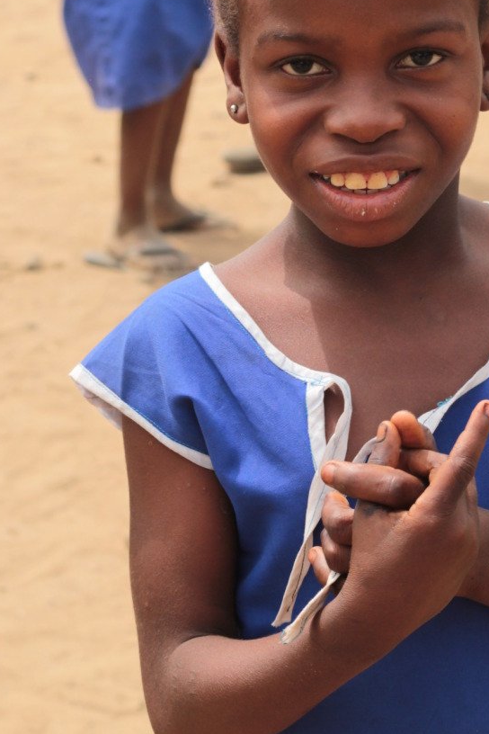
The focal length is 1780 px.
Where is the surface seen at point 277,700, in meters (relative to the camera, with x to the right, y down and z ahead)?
(0.02, 0.25, 1.34)

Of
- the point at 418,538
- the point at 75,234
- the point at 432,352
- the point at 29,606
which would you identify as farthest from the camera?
the point at 75,234

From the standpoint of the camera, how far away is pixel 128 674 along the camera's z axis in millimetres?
3397

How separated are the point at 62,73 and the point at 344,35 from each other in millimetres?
5321

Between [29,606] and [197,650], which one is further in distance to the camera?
[29,606]

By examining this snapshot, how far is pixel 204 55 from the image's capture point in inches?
193

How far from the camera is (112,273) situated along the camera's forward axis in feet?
16.3

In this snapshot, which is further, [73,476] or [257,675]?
[73,476]

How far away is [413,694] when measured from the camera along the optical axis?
4.68 ft

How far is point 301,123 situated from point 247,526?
1.06ft

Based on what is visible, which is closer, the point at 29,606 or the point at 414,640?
the point at 414,640

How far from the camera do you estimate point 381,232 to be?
1.41m

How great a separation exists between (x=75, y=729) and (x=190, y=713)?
6.30 ft

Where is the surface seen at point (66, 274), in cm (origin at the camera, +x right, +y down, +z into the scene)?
(-50, -26, 501)

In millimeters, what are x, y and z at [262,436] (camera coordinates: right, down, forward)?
(14, 55, 1406)

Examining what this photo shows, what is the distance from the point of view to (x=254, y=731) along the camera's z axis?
1.37 metres

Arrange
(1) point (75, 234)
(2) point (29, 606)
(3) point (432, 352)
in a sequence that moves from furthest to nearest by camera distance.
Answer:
(1) point (75, 234)
(2) point (29, 606)
(3) point (432, 352)

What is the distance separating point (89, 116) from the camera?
243 inches

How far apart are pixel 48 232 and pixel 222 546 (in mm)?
3927

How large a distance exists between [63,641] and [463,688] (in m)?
2.16

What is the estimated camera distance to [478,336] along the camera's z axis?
1.47 metres

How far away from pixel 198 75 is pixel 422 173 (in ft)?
17.8

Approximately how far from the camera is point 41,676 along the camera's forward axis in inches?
134
